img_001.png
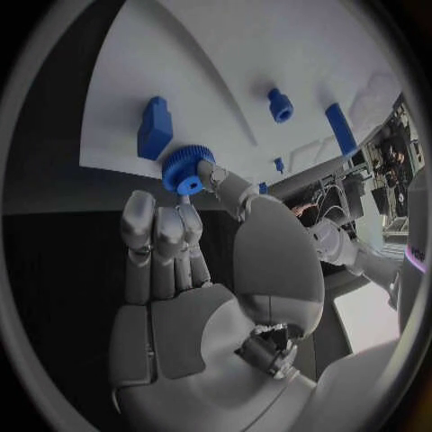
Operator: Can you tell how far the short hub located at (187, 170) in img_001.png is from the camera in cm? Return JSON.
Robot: {"value_cm": 11.6}
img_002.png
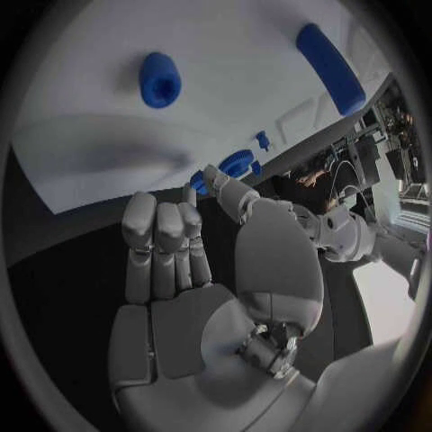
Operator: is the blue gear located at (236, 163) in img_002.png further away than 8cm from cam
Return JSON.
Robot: {"value": true}
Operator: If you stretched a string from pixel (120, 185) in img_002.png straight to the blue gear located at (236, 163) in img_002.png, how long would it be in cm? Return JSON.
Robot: {"value_cm": 15.2}
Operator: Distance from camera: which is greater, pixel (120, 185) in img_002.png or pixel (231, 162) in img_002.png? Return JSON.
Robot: {"value": "pixel (231, 162) in img_002.png"}
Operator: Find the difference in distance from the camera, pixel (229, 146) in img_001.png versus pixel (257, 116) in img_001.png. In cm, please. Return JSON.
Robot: {"value_cm": 4.9}
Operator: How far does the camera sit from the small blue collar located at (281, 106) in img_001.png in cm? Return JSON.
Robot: {"value_cm": 5.1}
